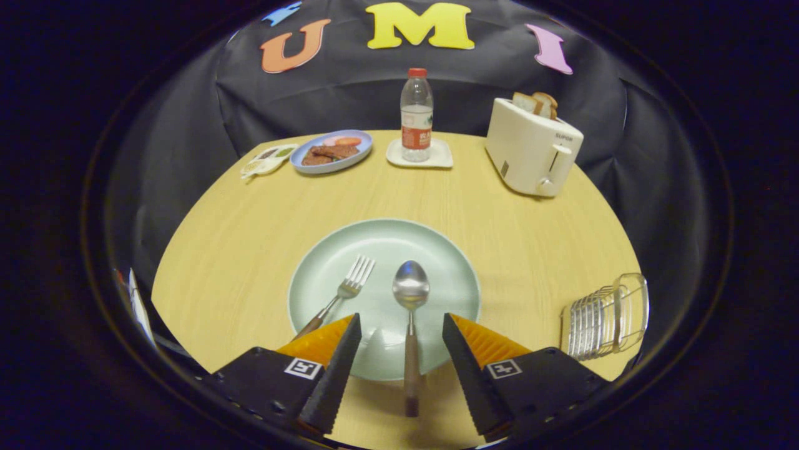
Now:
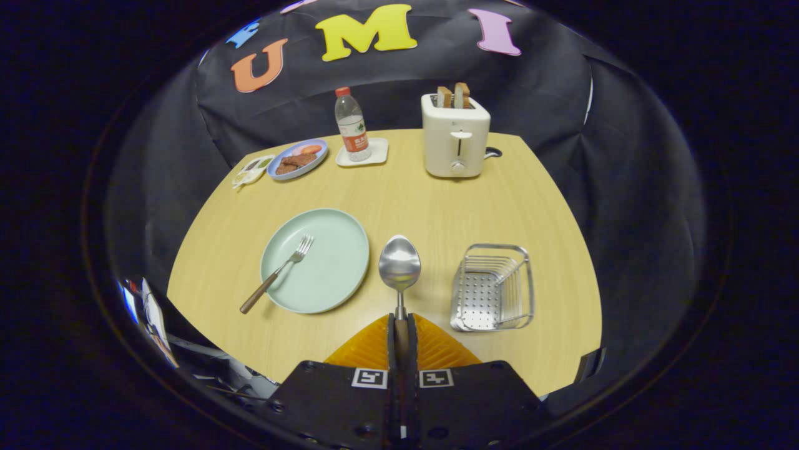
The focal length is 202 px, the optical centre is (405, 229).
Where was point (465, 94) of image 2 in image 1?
[553, 105]
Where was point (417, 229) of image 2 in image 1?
[515, 251]
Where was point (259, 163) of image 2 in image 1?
[277, 152]
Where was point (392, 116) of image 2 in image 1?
[442, 118]
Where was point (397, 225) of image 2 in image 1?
[490, 245]
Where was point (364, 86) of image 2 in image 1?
hidden
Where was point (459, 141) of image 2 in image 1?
[555, 156]
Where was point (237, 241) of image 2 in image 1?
[241, 251]
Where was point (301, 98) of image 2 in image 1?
[337, 85]
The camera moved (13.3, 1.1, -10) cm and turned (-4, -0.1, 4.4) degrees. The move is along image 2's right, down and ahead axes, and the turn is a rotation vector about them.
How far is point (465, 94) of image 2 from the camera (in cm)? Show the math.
Same point in image 1: (553, 105)
Lens distortion: too large to triangulate
Depth: about 30.0 cm
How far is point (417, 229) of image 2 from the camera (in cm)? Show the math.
Same point in image 1: (515, 251)
Lens distortion: too large to triangulate
Depth: about 34.2 cm
